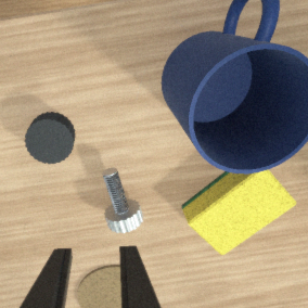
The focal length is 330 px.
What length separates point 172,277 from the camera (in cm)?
41.1

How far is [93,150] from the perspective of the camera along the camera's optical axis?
1.068ft

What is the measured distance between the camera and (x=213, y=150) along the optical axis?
25.7cm

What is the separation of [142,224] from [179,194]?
0.181 feet

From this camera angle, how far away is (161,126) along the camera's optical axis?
326 mm

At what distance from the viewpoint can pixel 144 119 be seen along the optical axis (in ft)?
1.051

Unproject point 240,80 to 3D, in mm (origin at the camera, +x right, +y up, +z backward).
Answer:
(78, 68, -314)

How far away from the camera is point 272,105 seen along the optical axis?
0.276 metres

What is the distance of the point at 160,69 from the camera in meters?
0.303

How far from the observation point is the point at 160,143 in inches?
13.13

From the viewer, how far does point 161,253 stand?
39.2 centimetres

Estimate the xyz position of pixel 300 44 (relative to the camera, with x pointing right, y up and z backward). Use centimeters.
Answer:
(13.1, 9.9, -31.3)

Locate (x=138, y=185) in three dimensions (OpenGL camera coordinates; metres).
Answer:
(-0.018, -0.034, -0.350)
